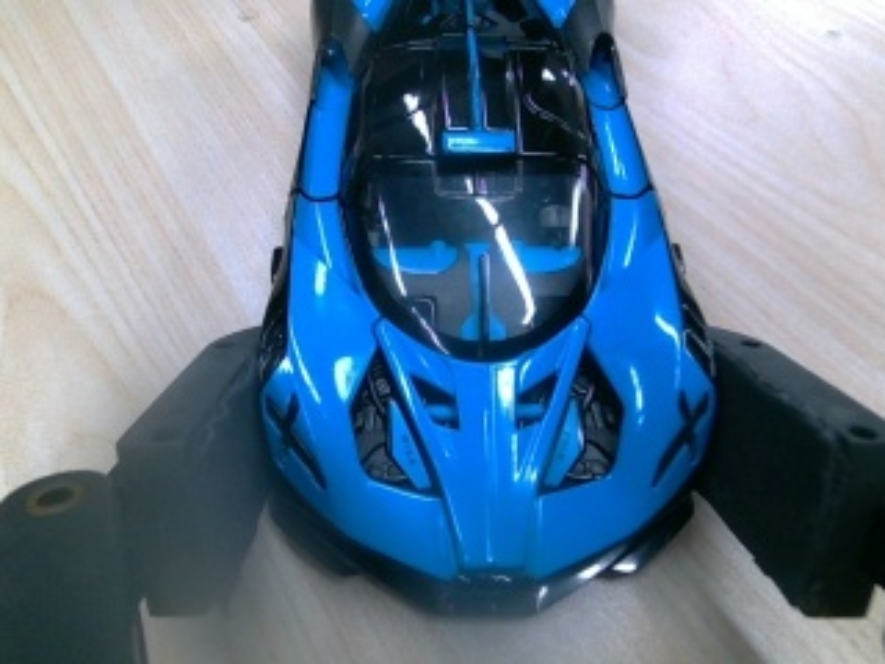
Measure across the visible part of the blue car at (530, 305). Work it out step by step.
Physical span ≈ 5.8 cm
Edge pixels: (269, 305), (695, 305)
Apparent span = 695 - 269 = 426 px
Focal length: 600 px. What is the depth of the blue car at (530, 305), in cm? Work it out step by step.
Distance from the camera = focal length · physical span / apparent span = 600 · 5.8 / 426 = 8.2 cm
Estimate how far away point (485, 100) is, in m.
0.087
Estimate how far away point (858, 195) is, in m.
0.134
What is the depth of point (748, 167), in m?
0.138
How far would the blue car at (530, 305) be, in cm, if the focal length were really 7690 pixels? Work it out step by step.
Distance from the camera = focal length · physical span / apparent span = 7690 · 5.8 / 426 = 104.7 cm
